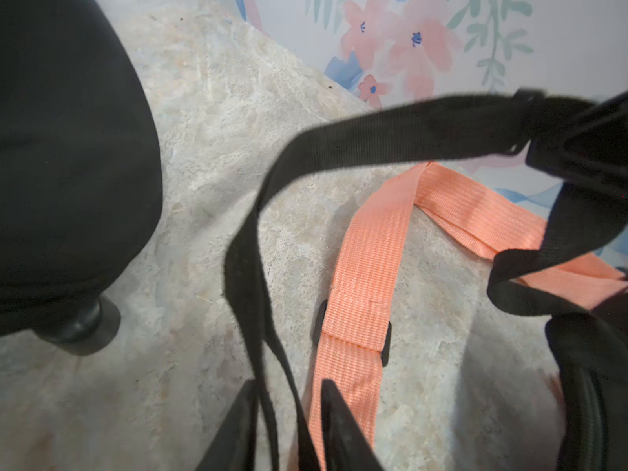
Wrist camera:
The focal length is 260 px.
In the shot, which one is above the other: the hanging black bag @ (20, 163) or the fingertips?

The hanging black bag @ (20, 163) appears above the fingertips in the shot.

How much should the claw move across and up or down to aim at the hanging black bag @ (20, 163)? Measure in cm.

12.7 cm to the left and 6.2 cm up, roughly.

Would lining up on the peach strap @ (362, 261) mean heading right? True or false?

true

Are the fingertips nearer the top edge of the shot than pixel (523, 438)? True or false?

True.

